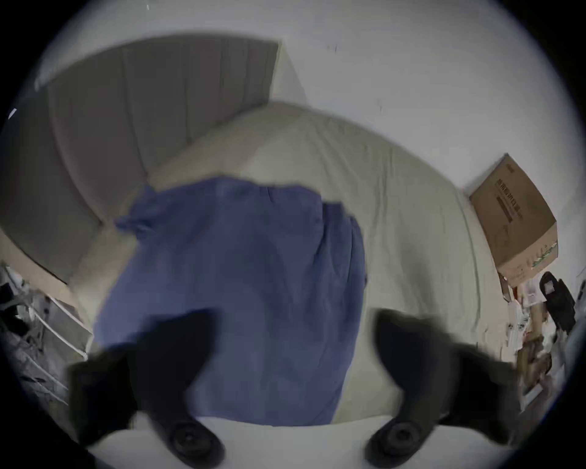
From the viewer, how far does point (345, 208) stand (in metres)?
0.371

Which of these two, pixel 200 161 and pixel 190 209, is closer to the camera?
pixel 190 209

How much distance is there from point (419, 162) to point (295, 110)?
72.7 centimetres

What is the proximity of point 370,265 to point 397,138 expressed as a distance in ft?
2.931

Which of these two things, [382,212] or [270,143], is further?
[270,143]

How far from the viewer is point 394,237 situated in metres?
0.357

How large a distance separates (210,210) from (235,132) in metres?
0.346

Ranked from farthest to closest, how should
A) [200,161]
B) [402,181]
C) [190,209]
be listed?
[402,181] > [200,161] > [190,209]

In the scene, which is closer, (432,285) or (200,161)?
(432,285)

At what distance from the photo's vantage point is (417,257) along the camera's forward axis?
0.341 meters

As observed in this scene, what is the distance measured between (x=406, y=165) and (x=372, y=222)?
51.4 cm

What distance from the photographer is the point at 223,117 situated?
48.4cm

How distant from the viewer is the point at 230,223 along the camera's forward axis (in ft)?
0.924

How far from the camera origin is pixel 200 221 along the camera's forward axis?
27.0cm

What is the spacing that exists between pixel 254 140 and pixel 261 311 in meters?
0.465

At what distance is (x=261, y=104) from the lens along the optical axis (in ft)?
2.241

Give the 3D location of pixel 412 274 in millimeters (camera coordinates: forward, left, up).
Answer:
(311, -255, -84)

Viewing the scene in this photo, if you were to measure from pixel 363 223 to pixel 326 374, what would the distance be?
29.6cm

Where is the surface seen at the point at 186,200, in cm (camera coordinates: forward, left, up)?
(28.1, 20.0, 6.5)

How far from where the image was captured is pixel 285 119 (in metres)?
0.612

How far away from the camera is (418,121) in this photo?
2.133 feet

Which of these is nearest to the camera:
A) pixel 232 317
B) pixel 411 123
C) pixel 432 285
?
pixel 232 317

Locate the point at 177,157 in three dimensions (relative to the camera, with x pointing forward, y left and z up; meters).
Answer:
(0.364, 0.306, 0.206)
